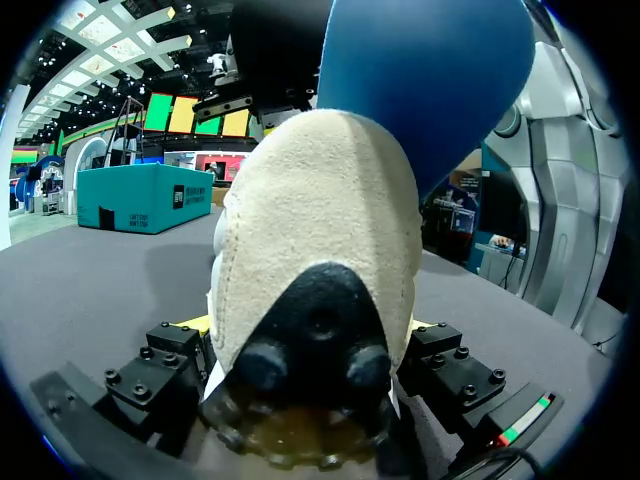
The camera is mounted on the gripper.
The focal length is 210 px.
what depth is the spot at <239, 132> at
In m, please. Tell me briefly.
The camera is separated from the spot at <239, 132> by 4.37 meters.
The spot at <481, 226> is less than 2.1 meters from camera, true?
yep
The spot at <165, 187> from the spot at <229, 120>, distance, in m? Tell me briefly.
The distance from the spot at <165, 187> to the spot at <229, 120> is 5.03 meters.
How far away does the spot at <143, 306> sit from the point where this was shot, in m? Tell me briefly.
The distance between the lens and the spot at <143, 306> is 0.13 meters.
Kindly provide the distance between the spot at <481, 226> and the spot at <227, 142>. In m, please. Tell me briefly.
Measured point to point, the spot at <481, 226> and the spot at <227, 142> are 5.12 meters apart.
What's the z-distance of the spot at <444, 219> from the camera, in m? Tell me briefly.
From where the picture was taken, the spot at <444, 219> is about 3.79 meters away.
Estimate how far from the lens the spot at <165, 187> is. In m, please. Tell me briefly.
From the lens, the spot at <165, 187> is about 0.35 meters away.
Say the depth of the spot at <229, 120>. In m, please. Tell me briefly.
The spot at <229, 120> sits 4.21 meters from the camera.
